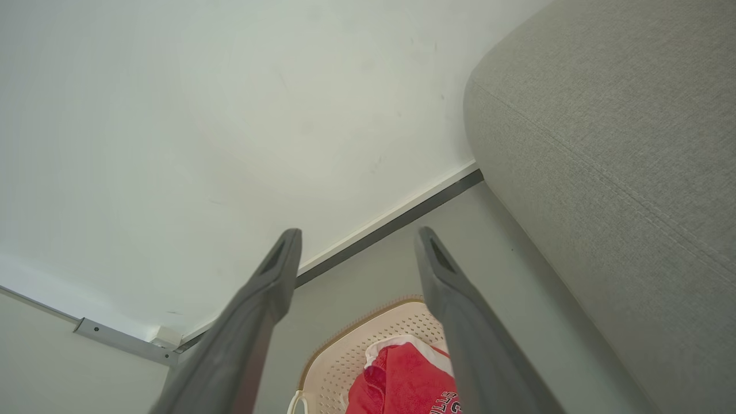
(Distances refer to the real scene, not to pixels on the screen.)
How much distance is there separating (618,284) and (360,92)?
537mm

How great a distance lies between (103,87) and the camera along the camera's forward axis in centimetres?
51.8

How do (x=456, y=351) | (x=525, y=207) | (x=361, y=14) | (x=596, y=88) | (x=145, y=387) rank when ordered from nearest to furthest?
(x=456, y=351), (x=596, y=88), (x=525, y=207), (x=361, y=14), (x=145, y=387)

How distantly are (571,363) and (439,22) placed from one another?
0.638m

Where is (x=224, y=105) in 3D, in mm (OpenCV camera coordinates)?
(-297, -254, 569)

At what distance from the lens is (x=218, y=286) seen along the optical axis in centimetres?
89.4

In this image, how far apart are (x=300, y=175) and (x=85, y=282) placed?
784 mm

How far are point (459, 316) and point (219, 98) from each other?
0.650 m

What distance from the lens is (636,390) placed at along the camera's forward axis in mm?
360

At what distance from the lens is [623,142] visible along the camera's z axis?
22.4 cm

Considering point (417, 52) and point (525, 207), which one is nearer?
point (525, 207)

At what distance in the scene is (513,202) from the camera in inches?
16.76

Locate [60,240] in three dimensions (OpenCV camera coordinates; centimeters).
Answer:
(-84.8, 3.4, 71.9)

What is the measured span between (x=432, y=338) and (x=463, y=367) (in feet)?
1.778

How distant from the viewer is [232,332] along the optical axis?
0.238 feet

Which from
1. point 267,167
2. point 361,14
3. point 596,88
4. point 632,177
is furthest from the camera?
point 267,167

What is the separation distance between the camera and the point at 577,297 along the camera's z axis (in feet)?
1.131

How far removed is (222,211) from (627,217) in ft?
2.551

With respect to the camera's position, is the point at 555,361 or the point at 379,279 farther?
the point at 379,279

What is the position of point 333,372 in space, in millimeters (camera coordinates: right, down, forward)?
(-72, 292, 561)

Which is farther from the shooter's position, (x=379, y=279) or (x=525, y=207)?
(x=379, y=279)

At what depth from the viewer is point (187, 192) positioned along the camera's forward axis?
67.9 centimetres

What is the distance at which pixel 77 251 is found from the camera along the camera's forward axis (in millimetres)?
747
